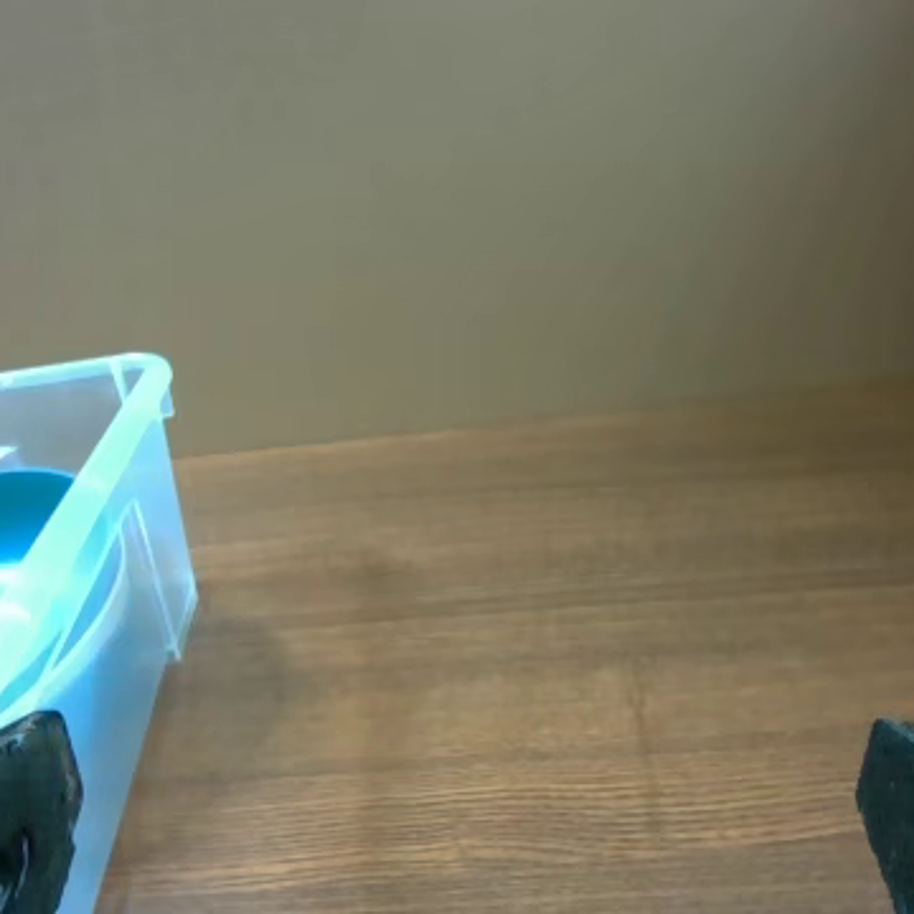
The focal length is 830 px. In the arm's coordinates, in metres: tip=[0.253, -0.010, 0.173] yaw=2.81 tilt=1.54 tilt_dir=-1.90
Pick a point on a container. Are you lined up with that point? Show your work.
Container: at (72, 661)
Going straight down, the gripper lands: below the image
Offset right in the image ≈ -0.163 m
Offset up in the image ≈ 0.161 m
Image right, in the arm's axes = (cos(yaw), sin(yaw)) = (cos(2.81), sin(2.81)) = (-0.946, 0.326)
Image up, in the arm's axes = (-sin(yaw), cos(yaw)) = (-0.326, -0.946)
Move = offset right × image right + offset up × image up = -0.163 × (-0.946, 0.326) + 0.161 × (-0.326, -0.946) = (0.102, -0.205) m
Target = tip + move = (0.253, -0.010) + (0.102, -0.205) = (0.355, -0.215) m
Length of the move = √(0.102² + (-0.205)²) = 0.229 m
Lined up (within 0.02 m)? 0.229 ≥ 0.02, so no
